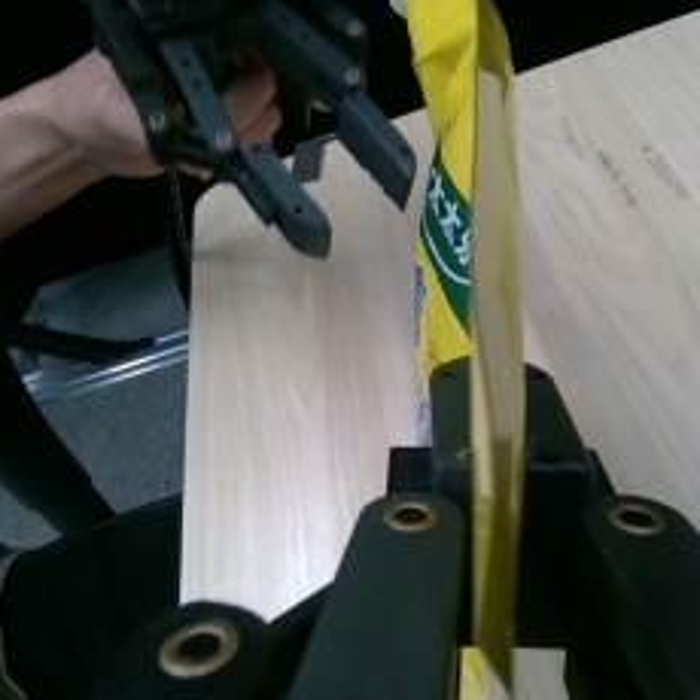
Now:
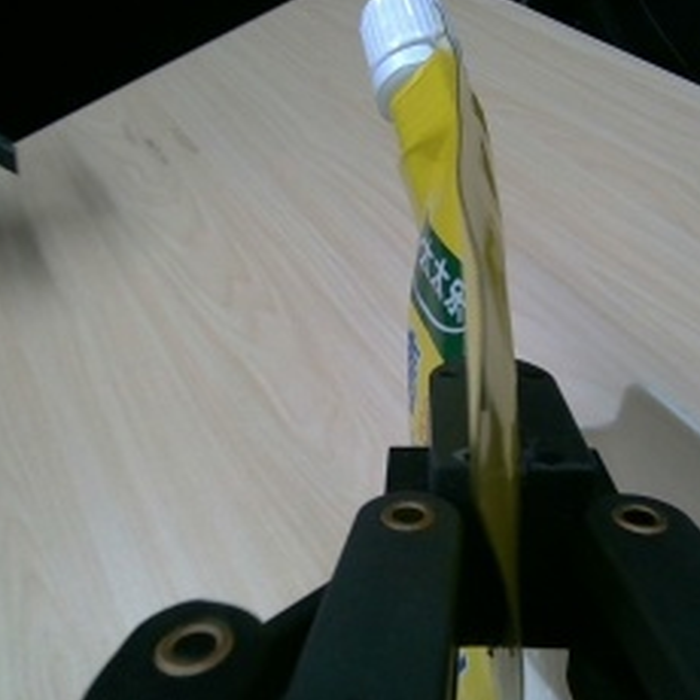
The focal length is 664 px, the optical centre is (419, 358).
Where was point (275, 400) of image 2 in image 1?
out of view
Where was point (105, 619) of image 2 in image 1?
out of view
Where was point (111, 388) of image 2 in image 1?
hidden
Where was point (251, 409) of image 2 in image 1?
out of view
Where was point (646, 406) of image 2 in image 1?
out of view
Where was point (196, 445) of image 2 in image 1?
out of view
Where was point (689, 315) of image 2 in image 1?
out of view
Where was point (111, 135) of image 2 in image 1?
[542, 131]
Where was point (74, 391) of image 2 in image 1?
hidden
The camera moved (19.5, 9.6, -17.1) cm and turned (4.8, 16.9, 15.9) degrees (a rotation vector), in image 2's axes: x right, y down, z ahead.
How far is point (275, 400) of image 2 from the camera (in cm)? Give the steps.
Same point in image 1: out of view, so can't triangulate
Estimated depth ≈ 38.2 cm
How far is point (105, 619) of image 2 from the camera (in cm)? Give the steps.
Same point in image 1: out of view, so can't triangulate
Estimated depth ≈ 32.3 cm
